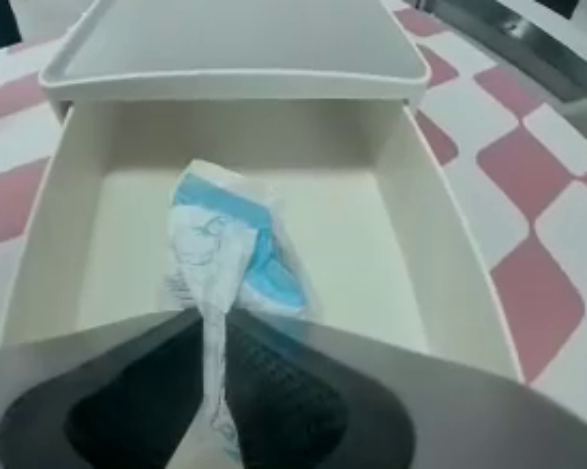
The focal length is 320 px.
Straight-line distance, the box at pixel (48, 251) to the surface at (360, 210): 15.9 cm.
From the viewpoint of this photo, the surface at (208, 31) is 15.2 cm away.
The box at pixel (48, 251) has a depth from the camera of 11.1 cm.
The estimated depth of the surface at (123, 97) from the camera is 12.6 cm.
The depth of the surface at (324, 303) is 16.4 cm.
